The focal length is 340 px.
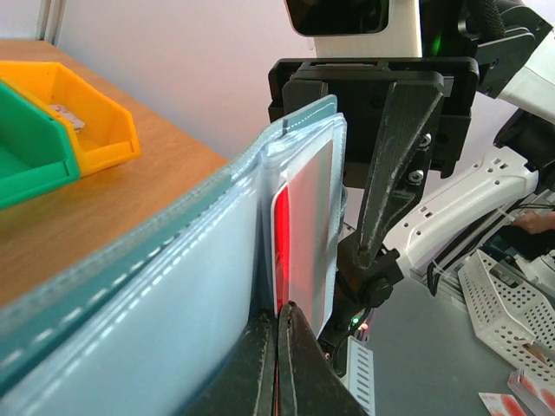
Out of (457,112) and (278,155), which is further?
(457,112)

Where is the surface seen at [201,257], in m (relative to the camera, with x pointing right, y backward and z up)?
(-0.014, -0.066, -0.010)

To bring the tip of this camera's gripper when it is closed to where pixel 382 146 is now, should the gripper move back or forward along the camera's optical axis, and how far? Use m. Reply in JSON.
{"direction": "forward", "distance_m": 0.040}

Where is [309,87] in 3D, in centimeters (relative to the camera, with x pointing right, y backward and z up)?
(1.6, -15.8, 5.5)

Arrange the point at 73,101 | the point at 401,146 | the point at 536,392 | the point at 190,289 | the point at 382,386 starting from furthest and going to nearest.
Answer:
1. the point at 536,392
2. the point at 73,101
3. the point at 382,386
4. the point at 401,146
5. the point at 190,289

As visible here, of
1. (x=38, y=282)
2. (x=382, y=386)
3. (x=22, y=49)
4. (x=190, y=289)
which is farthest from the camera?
(x=22, y=49)

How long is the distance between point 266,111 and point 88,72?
0.390m

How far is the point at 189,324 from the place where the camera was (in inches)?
2.55

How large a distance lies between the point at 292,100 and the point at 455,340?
0.670 m

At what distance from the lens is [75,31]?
72.7cm

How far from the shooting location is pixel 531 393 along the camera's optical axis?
60.2 cm

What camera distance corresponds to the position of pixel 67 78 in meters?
0.511

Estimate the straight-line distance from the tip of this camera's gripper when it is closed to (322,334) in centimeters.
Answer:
39.0

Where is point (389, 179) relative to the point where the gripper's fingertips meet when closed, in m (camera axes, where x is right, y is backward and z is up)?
(0.043, -0.034, 0.044)

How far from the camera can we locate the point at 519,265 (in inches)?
46.90

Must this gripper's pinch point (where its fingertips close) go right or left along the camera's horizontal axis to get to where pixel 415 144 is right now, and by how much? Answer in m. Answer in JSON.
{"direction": "right", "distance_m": 0.056}

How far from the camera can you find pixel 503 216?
0.700 meters

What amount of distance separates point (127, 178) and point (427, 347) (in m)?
0.574

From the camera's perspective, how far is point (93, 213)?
43.1cm

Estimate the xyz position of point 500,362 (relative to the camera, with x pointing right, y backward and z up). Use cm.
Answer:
(45.0, -66.9, -31.3)

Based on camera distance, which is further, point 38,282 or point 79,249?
point 79,249

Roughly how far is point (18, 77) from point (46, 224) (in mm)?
228

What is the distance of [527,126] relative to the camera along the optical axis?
0.404m

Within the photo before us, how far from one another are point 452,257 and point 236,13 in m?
0.684

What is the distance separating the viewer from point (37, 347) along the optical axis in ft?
0.141

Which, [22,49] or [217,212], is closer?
[217,212]

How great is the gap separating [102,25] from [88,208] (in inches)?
19.17
